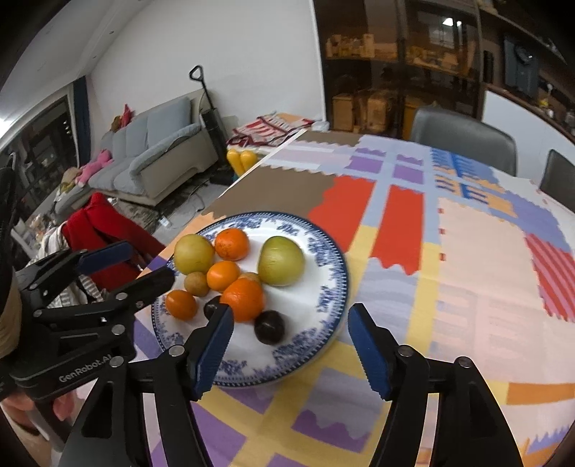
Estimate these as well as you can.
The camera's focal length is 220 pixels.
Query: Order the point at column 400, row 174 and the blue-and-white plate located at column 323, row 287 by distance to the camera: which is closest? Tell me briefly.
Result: The blue-and-white plate located at column 323, row 287 sits closer.
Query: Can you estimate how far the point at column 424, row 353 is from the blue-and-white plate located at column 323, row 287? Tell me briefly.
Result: Estimated: 11.5 centimeters.
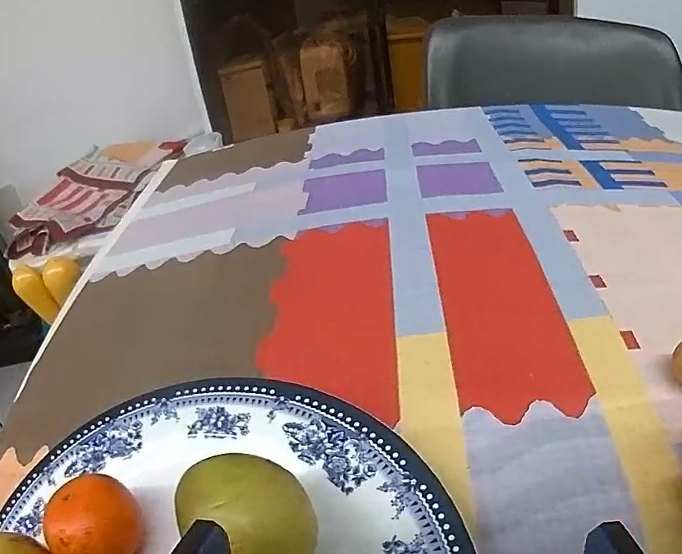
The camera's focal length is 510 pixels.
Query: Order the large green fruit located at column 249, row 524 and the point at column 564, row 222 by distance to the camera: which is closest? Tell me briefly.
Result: The large green fruit located at column 249, row 524 sits closer.
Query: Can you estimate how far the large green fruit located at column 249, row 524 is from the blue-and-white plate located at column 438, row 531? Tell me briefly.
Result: Estimated: 6.1 centimeters.
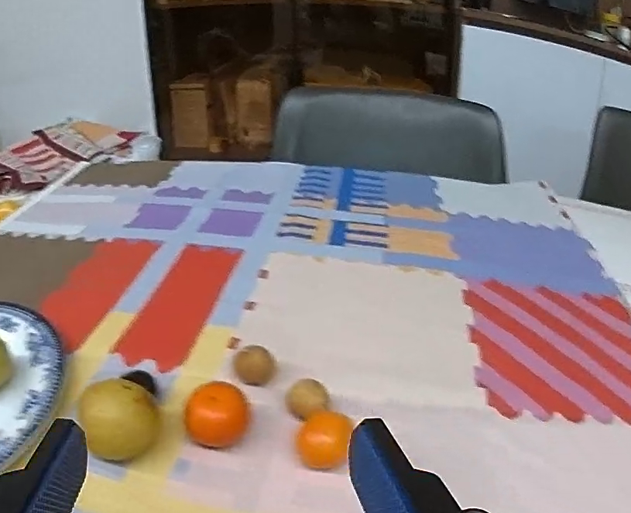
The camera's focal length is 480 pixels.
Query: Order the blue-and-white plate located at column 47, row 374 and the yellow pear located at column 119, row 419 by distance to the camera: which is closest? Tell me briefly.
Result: The yellow pear sits closer.
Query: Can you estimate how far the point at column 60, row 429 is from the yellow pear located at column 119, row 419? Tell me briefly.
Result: Estimated: 15.1 centimeters.
